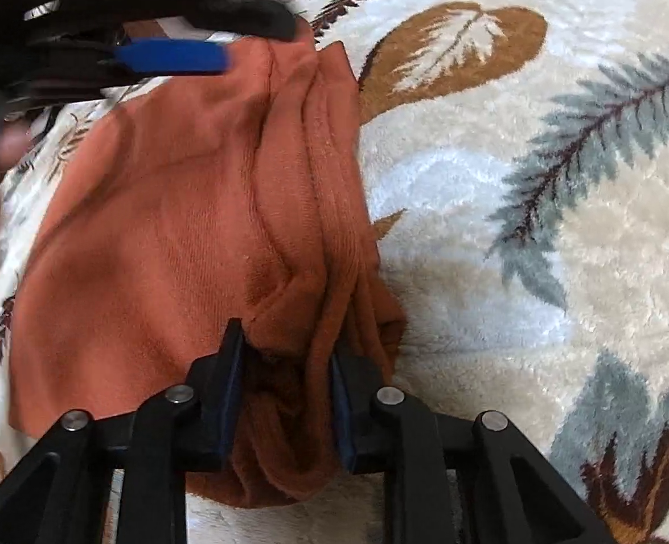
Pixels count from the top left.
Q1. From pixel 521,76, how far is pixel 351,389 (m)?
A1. 0.190 m

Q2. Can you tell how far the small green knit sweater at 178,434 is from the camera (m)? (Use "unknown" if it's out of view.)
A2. unknown

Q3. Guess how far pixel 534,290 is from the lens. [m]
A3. 0.115 m

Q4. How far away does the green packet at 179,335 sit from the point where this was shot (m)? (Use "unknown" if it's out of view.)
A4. unknown

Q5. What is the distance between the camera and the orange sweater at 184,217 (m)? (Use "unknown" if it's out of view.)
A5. 0.150 m

